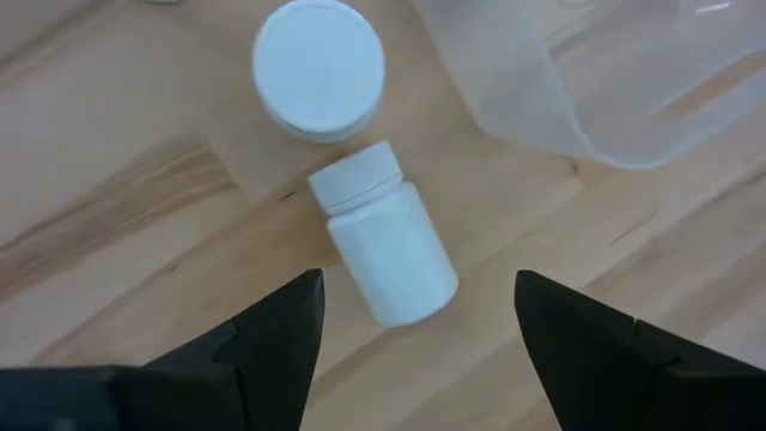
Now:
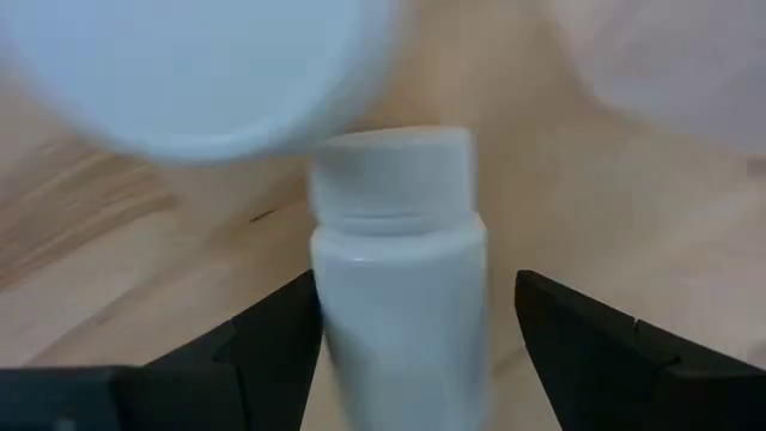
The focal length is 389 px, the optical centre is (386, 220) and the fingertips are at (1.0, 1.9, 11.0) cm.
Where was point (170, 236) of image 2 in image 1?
[227, 208]
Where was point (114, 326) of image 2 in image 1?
[179, 273]
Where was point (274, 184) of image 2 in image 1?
[293, 178]
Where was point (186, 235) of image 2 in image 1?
[238, 208]
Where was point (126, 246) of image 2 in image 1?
[196, 215]
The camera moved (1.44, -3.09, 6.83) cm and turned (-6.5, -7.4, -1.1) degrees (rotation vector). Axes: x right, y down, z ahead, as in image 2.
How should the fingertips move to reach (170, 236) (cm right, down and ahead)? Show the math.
Same point in image 1: (227, 208)
Lens distortion: small
Without the rotation = (227, 208) rotated by (6.5, 7.4, 1.1) degrees = (282, 162)
Parallax in x = 282 − 170 = 112 px
Pixels from centre = 282 − 386 = -104 px
Depth = (focal length × move right − pixels from centre × move ahead) / parallax = (389 × 1.44 − (-104) × 6.83) / 112 = (560.16 − (-710.32)) / 112 = 1270.48 / 112 = 11.3 cm
Right of the camera = (x − centre x) × depth / focal length = (170 − 386) × 11.3 / 389 = -6.3 cm
Down from the camera = (y − centre y) × depth / focal length = (236 − 220) × 11.3 / 389 = 0.5 cm
From the fingertips = (right, down, depth) − fingertips = (-6.3, 0.5, 11.3) − (1.0, 1.9, 11.0) = (-7.3, -1.4, 0.3) cm
Between the fingers? no
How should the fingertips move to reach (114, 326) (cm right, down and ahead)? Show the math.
Same point in image 1: (179, 273)
Lens distortion: small
Without the rotation = (179, 273) rotated by (6.5, 7.4, 1.1) degrees = (241, 224)
Parallax in x = 241 − 114 = 127 px
Pixels from centre = 241 − 386 = -145 px
Depth = (focal length × move right − pixels from centre × move ahead) / parallax = (389 × 1.44 − (-145) × 6.83) / 127 = (560.16 − (-990.35)) / 127 = 1550.51 / 127 = 12.2 cm
Right of the camera ≈ -8.7 cm
Down from the camera ≈ 3.4 cm
From the fingertips = (right, down, depth) − fingertips = (-8.7, 3.4, 12.2) − (1.0, 1.9, 11.0) = (-9.7, 1.5, 1.2) cm
Between the fingers? no
